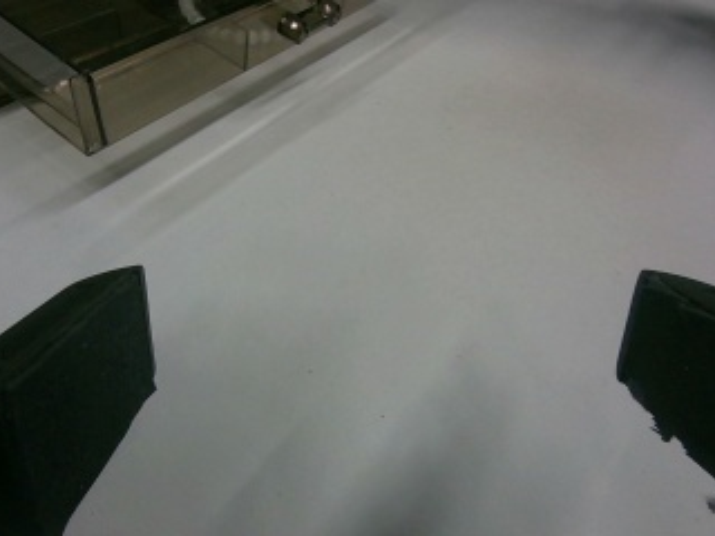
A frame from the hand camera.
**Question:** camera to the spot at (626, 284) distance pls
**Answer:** ~197 mm.

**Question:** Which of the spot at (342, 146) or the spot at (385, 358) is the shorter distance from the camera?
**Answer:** The spot at (385, 358).

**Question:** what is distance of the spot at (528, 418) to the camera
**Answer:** ~154 mm.

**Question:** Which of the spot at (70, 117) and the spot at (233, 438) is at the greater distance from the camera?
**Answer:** The spot at (70, 117).

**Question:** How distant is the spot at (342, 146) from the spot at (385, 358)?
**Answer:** ~111 mm.

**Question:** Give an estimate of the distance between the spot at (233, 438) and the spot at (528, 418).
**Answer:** ~90 mm.

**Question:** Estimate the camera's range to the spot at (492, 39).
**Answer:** ~320 mm.

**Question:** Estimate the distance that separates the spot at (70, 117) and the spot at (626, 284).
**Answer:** ~215 mm.

